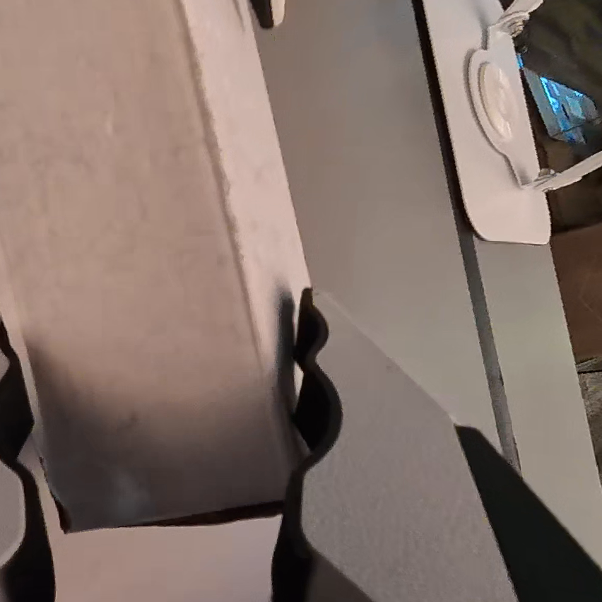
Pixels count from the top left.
Query: Which is at less depth: the spot at (193, 17) or the spot at (507, 232)?
Result: The spot at (193, 17)
Query: the spot at (26, 82) further than 2 in from cam
(yes/no)
Result: Yes
Query: Taking the spot at (547, 348) as the reference, how far behind it is the spot at (574, 131) in depth (inches)?
Result: 104.2 in
Query: How far into the scene is the spot at (389, 584), counting from the camera (inches)?
Result: 2.7 in
Query: Distance of the spot at (162, 504) from the lens (inches)?
Result: 4.3 in
